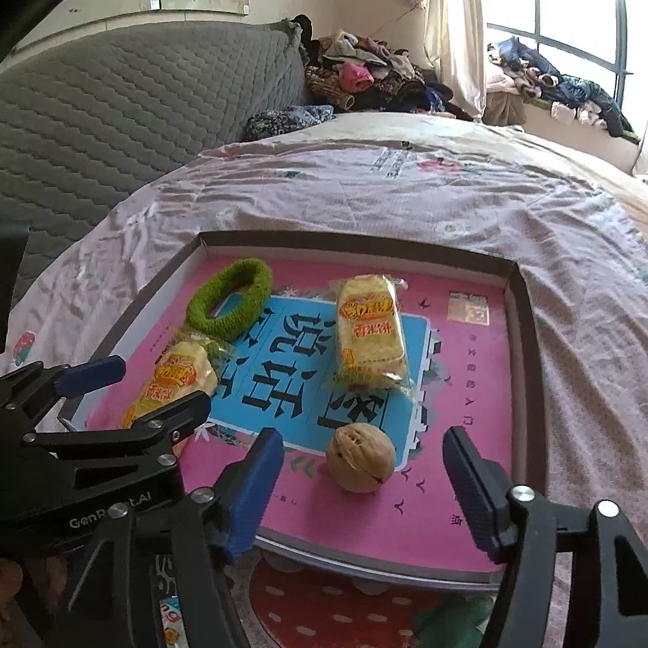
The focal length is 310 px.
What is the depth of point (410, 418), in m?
0.174
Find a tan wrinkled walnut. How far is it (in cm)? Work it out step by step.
Pixel: (361, 456)
Edge pixels: (326, 458), (395, 458)
Size in the image = 395 - 326 = 69 px
Physical size ≈ 3.2 cm
Distance from the camera = focal length × physical size / size in the image = 310 × 3.2 / 69 = 14.4 cm
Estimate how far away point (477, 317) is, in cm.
22.0
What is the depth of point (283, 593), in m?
0.114
